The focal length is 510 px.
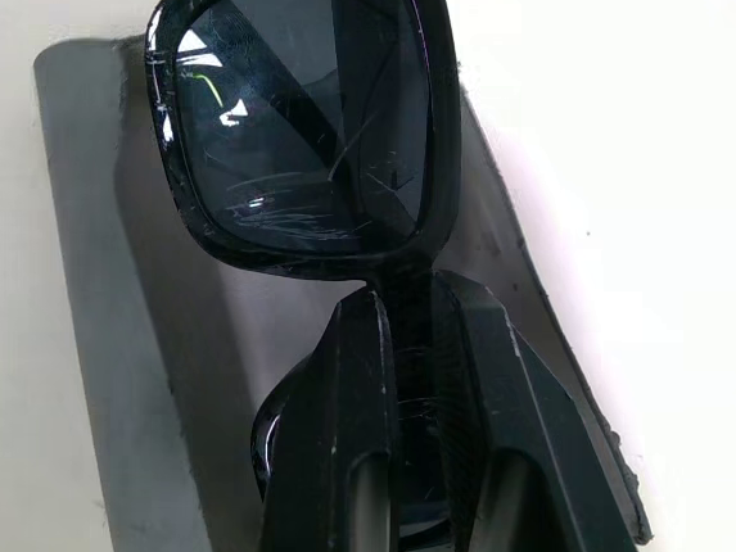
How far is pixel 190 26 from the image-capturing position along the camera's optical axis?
96 millimetres

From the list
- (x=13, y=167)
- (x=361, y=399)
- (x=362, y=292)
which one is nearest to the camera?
(x=361, y=399)

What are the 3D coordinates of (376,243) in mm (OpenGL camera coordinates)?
(2, 6, -93)

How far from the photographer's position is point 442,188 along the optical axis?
0.308ft

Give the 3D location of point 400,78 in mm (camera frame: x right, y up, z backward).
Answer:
(6, 37, -94)

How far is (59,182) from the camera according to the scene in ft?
0.389

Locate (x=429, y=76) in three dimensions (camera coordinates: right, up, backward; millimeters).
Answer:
(11, 37, -93)

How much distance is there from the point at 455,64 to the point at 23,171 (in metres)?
0.102

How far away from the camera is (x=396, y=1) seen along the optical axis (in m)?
0.094

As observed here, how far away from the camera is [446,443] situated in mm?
74

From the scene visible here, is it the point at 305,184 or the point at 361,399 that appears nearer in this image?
the point at 361,399

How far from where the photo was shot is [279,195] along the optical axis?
0.095 meters

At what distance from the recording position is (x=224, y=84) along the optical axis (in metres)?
0.097

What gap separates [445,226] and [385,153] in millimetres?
18

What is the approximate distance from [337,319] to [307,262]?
0.018 m

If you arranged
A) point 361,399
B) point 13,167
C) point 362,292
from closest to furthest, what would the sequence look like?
1. point 361,399
2. point 362,292
3. point 13,167

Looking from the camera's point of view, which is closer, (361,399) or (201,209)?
(361,399)

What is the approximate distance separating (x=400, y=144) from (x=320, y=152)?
15 millimetres

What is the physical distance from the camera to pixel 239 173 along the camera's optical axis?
9.5 cm

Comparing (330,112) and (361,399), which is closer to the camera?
(361,399)

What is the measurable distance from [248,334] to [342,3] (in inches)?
2.96

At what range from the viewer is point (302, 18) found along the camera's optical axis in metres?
0.096
